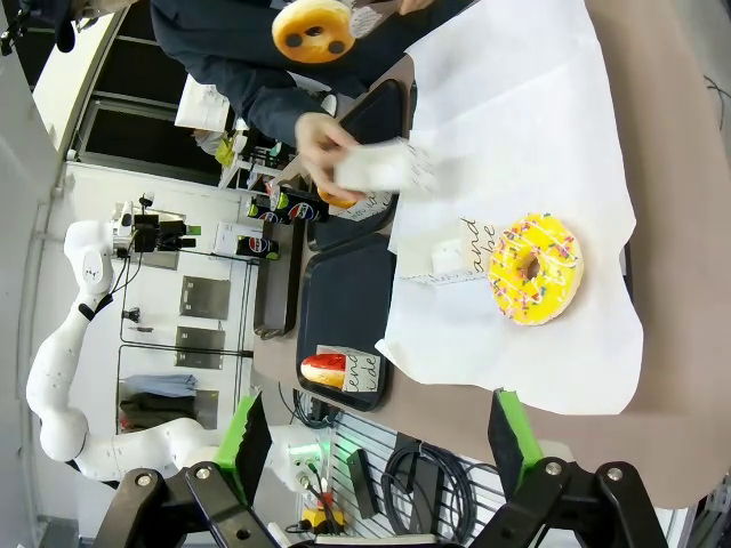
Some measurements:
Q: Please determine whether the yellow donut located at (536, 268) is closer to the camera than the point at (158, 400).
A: Yes
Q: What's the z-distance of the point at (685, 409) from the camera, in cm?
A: Looks like 22.4 cm.
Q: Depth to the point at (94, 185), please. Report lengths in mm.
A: 3206 mm.
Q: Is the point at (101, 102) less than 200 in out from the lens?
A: Yes
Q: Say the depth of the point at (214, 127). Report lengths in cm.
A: The camera is 214.0 cm from the point at (214, 127).
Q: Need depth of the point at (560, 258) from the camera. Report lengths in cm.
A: About 30.0 cm.
